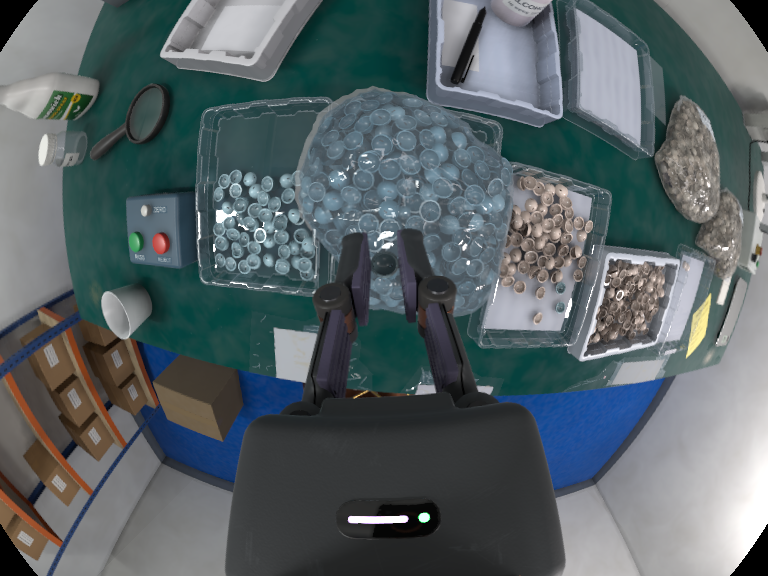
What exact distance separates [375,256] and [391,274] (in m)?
0.01

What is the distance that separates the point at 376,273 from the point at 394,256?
0.01 m

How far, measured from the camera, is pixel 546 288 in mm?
289

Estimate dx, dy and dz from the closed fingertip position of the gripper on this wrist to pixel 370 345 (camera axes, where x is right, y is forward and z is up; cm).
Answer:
(-1.6, 18.2, -8.0)

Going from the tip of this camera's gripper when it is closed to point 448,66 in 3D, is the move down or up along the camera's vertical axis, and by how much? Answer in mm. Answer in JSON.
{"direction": "up", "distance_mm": 214}

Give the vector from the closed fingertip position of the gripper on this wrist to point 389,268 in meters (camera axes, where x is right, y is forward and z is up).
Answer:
(0.003, 0.020, 0.000)

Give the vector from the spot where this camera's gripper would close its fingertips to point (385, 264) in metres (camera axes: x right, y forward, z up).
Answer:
(0.001, 0.020, 0.002)

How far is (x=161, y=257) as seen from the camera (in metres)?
0.23

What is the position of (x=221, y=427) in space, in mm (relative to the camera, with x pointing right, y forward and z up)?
(-800, 1047, -686)

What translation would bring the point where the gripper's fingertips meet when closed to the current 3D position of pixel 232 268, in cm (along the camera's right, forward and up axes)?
(-17.3, 14.1, 1.1)

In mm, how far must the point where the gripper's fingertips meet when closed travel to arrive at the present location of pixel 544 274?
233

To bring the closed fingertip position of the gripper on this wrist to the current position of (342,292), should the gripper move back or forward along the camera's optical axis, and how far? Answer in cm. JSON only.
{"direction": "back", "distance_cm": 3.2}

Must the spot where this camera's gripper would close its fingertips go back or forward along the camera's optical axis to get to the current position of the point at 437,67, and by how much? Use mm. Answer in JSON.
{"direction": "forward", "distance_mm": 44}

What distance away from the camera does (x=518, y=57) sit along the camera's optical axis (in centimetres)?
19.6

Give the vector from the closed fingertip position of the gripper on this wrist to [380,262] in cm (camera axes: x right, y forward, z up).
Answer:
(-0.2, 2.0, 0.4)

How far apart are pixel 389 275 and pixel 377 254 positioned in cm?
1.4

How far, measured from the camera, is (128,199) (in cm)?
20.9

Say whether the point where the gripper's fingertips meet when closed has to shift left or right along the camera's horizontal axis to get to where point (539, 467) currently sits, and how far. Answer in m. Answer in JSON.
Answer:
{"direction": "right", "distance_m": 0.032}

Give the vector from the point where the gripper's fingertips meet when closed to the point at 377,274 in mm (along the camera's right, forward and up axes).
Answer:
(-4, 17, -4)

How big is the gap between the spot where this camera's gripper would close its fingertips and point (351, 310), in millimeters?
37
